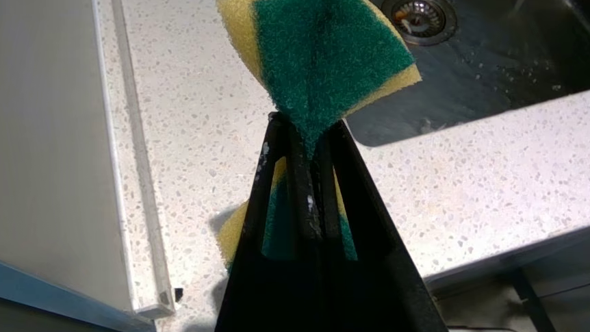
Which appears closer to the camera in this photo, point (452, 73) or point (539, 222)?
point (539, 222)

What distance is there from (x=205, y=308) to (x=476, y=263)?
181 millimetres

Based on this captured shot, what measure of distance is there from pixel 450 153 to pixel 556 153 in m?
0.080

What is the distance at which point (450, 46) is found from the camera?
2.085ft

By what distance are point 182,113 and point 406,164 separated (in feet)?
0.574

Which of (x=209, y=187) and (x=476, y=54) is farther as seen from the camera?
(x=476, y=54)

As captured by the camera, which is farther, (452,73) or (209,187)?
(452,73)

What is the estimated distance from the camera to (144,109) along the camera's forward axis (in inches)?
13.65

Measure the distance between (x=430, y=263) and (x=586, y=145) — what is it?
0.160 m

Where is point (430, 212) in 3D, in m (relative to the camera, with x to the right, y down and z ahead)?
(0.093, 0.032, 0.318)

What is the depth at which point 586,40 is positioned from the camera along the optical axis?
64.9cm

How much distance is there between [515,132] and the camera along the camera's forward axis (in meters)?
0.349

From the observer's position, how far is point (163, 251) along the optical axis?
0.300 metres

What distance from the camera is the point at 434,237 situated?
0.311 metres

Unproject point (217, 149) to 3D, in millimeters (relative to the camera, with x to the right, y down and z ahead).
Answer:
(-59, -13, 336)

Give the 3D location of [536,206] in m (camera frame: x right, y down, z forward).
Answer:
(0.170, 0.028, 0.327)

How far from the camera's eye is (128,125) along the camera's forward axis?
0.984 ft

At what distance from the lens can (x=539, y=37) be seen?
2.129ft

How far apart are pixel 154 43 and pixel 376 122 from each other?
0.312 meters

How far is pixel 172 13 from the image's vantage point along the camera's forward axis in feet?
1.270

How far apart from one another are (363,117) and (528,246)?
0.984 ft
